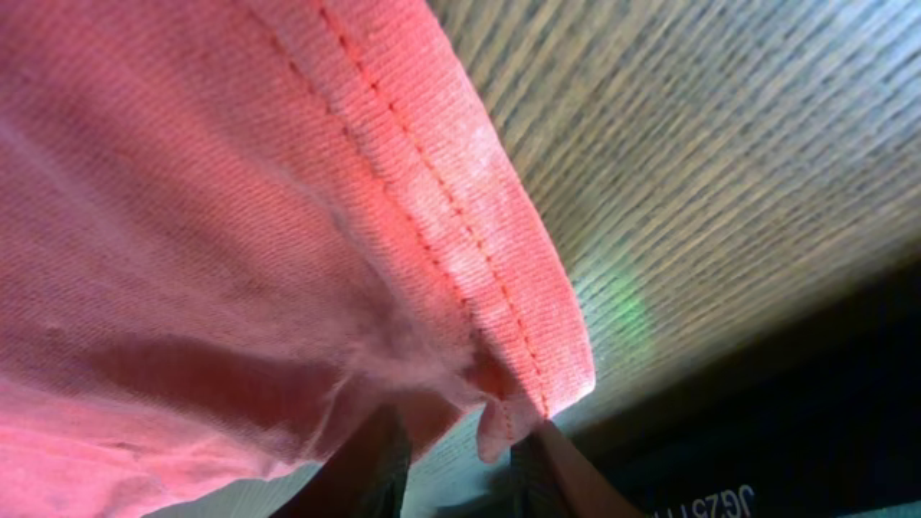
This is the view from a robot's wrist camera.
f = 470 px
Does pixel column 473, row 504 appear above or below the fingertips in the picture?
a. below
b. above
a. below

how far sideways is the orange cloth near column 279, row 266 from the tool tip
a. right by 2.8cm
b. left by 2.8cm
b. left by 2.8cm

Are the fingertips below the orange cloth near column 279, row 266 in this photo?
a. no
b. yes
b. yes

